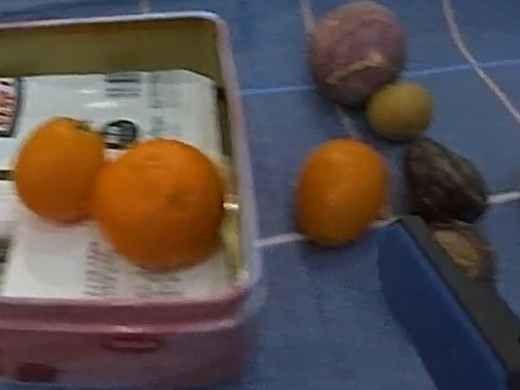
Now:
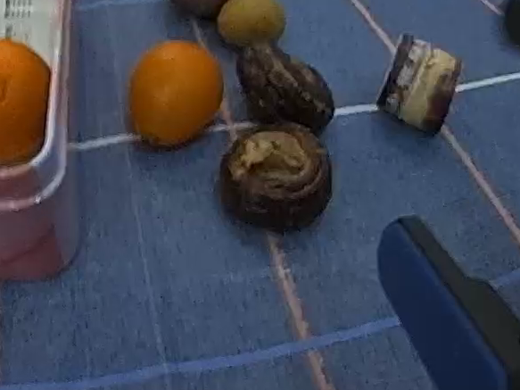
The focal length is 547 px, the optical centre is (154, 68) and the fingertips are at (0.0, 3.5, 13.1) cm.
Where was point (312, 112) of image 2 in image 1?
[471, 205]
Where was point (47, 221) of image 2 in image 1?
[237, 336]
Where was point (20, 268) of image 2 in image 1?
[201, 377]
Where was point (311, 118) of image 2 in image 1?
[469, 212]
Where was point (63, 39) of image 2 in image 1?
[241, 145]
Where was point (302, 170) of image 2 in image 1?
[472, 269]
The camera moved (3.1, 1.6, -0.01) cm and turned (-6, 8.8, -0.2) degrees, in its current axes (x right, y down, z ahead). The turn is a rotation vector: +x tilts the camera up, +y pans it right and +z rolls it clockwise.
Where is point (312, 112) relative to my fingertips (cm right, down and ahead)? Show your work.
In image 1: (471, 205)
Lens distortion: too large to triangulate
Depth by eye ≈ 18.9 cm
Right of the camera ≈ 5.6 cm
Down from the camera ≈ 1.6 cm
Offset = (right, down, depth) - fingertips = (5.6, 1.6, 18.9) - (0.0, 3.5, 13.1) = (5.6, -1.9, 5.8) cm
Between the fingers? no
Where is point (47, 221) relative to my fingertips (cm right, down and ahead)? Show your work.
In image 1: (237, 336)
Lens distortion: too large to triangulate
Depth by eye ≈ 14.1 cm
Right of the camera ≈ -2.9 cm
Down from the camera ≈ 4.1 cm
Offset = (right, down, depth) - fingertips = (-2.9, 4.1, 14.1) - (0.0, 3.5, 13.1) = (-2.9, 0.6, 1.0) cm
Between the fingers? maybe
